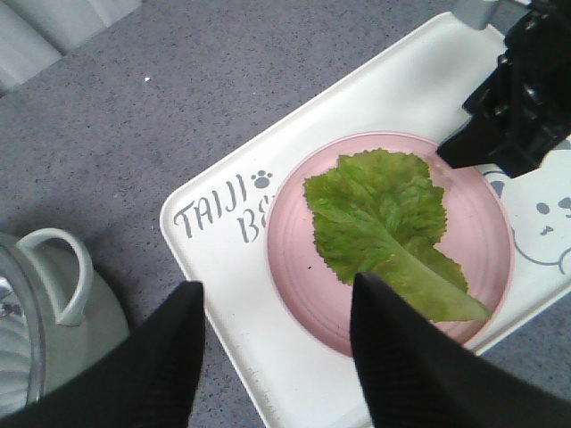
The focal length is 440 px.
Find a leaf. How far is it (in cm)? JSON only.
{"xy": [379, 214], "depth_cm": 37.7}
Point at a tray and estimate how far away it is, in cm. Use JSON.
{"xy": [411, 89], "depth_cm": 43.4}
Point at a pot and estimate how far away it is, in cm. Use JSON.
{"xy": [62, 318], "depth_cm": 29.3}
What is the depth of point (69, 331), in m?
0.302
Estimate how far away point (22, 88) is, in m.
0.542
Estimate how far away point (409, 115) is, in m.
0.426
